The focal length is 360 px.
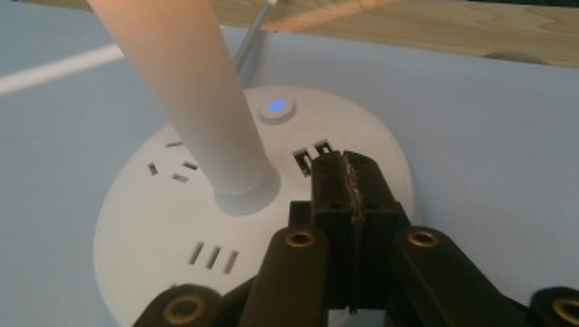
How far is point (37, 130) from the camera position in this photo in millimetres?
232

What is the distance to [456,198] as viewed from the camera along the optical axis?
0.14m

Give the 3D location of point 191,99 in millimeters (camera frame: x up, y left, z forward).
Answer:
(16, 23, 87)

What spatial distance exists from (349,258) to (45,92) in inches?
10.70

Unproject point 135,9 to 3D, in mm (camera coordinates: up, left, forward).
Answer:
(29, 29, 69)

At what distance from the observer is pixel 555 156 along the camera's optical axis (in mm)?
148

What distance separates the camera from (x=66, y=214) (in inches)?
7.12

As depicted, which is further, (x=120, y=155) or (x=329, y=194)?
(x=120, y=155)

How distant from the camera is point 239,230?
12.0 cm

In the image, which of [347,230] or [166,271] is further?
[166,271]

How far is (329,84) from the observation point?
20.7 centimetres

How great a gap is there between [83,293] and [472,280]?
15.2cm

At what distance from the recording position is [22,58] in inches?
12.00

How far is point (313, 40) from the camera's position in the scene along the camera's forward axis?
24.1 centimetres

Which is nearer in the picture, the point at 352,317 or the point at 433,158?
the point at 352,317

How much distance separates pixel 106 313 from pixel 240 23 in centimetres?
25.0

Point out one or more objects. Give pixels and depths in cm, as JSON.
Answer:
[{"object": "blue-lit button", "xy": [275, 105], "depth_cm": 15.3}]

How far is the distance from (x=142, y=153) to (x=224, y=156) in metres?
0.06
